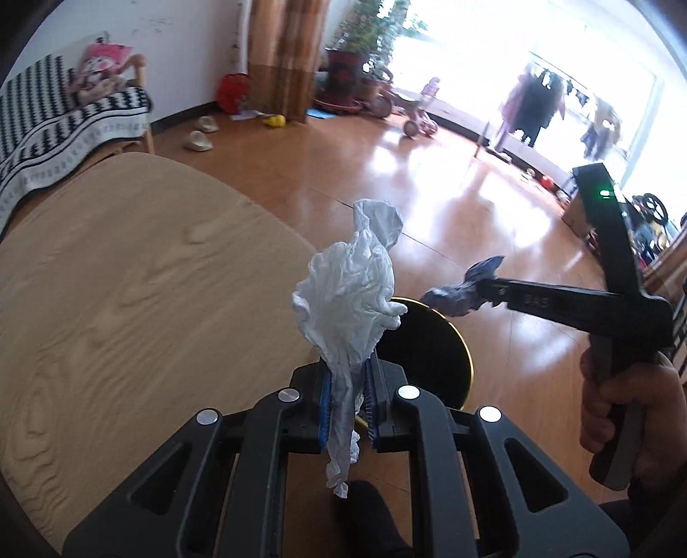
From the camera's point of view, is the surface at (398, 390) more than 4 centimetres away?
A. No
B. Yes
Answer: B.
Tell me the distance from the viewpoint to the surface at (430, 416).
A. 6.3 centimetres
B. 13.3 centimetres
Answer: A.
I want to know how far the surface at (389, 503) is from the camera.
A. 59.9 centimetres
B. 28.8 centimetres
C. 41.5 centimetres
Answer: C.
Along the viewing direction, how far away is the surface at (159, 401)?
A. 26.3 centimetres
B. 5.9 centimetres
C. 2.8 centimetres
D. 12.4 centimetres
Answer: D.
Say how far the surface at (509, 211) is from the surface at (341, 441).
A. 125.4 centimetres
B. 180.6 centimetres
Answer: B.
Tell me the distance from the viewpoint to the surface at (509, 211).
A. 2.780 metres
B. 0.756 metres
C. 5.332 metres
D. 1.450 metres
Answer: D.
